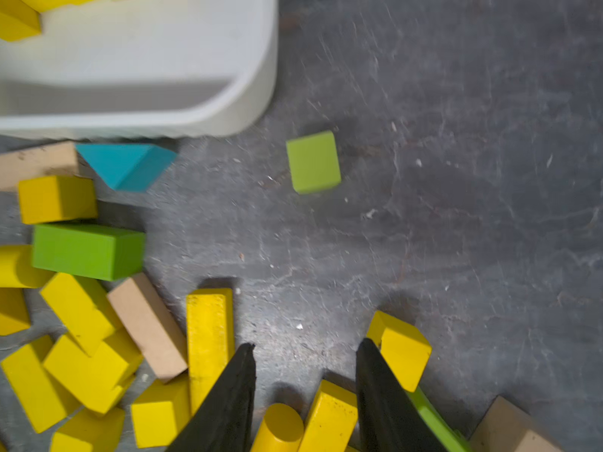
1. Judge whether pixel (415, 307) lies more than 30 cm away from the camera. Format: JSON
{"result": false}
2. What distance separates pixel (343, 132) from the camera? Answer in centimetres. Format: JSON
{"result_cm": 18.4}
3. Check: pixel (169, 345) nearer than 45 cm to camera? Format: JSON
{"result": true}
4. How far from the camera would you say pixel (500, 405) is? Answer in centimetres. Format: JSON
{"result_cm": 17.8}
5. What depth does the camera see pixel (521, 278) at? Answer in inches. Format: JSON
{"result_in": 7.1}
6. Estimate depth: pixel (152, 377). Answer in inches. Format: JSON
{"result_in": 8.1}
